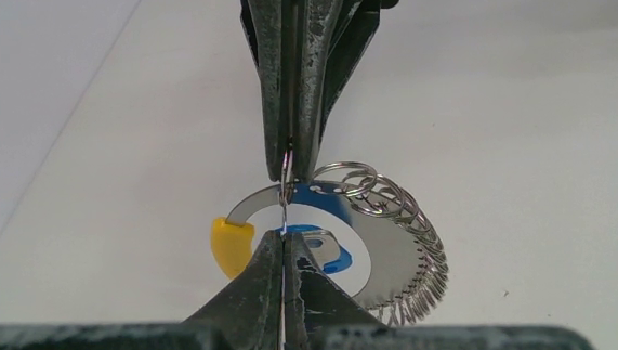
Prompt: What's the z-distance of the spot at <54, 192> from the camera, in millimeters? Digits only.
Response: 608

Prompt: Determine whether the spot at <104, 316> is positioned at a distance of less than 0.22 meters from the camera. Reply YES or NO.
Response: NO

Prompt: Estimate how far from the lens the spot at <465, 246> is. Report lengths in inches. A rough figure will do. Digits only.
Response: 13

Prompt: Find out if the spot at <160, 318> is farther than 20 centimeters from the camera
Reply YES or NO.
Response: YES

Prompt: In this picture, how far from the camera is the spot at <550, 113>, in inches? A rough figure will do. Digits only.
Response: 14

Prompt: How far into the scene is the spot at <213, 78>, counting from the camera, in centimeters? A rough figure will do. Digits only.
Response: 58

